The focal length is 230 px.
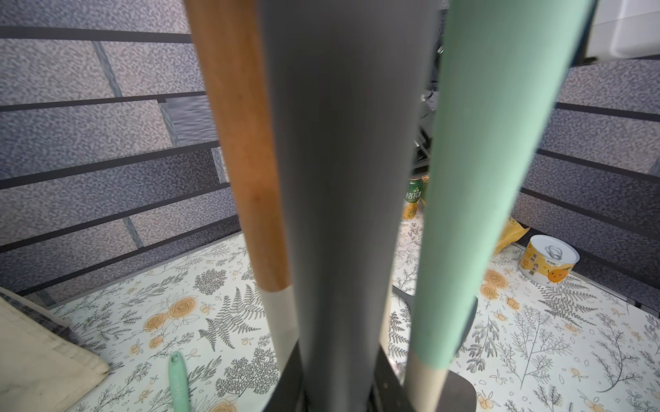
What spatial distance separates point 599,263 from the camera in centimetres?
50.1

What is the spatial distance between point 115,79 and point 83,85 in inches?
1.61

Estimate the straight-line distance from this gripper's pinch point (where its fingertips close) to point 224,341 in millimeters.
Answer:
347

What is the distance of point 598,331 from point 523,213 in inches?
10.81

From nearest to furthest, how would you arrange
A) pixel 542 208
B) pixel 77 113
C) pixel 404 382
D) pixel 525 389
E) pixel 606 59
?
pixel 404 382 < pixel 606 59 < pixel 525 389 < pixel 77 113 < pixel 542 208

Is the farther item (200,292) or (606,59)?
(200,292)

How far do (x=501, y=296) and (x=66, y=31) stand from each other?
79.6cm

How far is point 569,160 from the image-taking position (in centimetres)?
49.0

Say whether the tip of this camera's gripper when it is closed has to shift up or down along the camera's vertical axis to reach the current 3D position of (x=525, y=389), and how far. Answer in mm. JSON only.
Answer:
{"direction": "down", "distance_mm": 183}

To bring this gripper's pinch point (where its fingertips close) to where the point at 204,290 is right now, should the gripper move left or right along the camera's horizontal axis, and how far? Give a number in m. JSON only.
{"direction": "left", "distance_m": 0.242}

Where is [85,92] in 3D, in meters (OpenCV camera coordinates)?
(-0.383, -0.162, 0.357)

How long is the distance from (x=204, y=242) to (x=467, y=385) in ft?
1.880

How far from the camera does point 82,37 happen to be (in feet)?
1.096

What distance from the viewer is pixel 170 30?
1.273ft

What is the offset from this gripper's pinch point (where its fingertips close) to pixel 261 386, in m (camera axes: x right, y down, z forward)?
(-0.098, 0.179, 0.217)

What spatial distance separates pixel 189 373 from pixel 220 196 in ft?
1.105

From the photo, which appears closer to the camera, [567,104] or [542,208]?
[567,104]

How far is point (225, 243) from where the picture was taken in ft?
1.770

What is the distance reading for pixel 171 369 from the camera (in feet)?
1.042

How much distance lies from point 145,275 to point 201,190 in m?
0.191

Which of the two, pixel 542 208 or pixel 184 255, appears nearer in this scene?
pixel 184 255

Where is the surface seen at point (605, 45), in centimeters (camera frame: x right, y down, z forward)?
(23.8, -13.1, 20.2)

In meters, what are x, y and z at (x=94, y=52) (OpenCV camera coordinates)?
(-0.359, -0.214, 0.346)

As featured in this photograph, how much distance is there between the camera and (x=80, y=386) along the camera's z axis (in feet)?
0.962

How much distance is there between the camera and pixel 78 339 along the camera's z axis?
357mm

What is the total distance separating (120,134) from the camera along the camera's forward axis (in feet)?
1.312

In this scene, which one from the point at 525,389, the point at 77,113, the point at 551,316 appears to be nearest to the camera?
the point at 525,389
